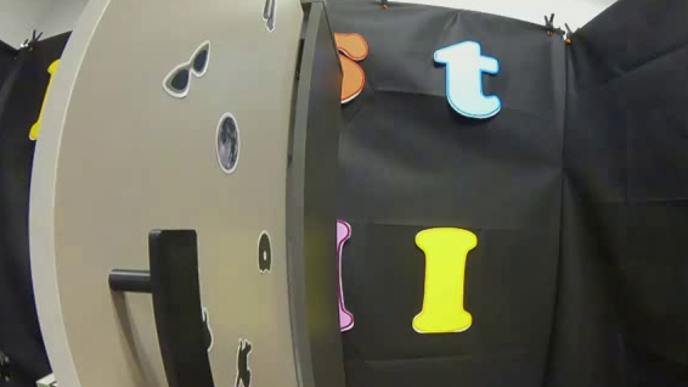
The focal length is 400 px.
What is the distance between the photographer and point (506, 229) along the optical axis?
0.416 metres

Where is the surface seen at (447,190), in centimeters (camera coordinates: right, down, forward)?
(11.4, -0.5, 42.3)

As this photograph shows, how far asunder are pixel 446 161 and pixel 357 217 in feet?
0.400

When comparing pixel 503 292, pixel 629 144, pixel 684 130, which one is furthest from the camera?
pixel 503 292

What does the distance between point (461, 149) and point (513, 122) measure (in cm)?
8.2

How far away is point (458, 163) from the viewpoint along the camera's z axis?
427 millimetres

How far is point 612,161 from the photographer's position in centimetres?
34.4

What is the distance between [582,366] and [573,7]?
619 millimetres

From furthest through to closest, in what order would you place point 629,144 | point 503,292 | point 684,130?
1. point 503,292
2. point 629,144
3. point 684,130

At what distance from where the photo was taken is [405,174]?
424 mm

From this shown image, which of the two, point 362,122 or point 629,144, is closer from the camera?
point 629,144

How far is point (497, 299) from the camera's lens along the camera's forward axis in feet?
1.324

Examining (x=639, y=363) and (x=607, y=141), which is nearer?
(x=639, y=363)

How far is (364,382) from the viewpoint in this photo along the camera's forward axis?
389 mm

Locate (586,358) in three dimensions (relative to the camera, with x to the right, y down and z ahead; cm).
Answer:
(25.9, 20.2, 33.2)

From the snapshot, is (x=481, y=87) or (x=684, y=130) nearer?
(x=684, y=130)

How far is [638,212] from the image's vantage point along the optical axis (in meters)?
0.294

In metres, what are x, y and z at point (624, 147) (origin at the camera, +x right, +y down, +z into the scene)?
(0.280, -0.064, 0.326)

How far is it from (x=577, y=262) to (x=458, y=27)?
0.371 metres

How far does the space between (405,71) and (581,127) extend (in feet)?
0.741

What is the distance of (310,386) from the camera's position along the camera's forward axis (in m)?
0.186

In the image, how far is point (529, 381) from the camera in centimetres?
38.7

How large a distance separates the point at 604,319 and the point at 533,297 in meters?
0.096
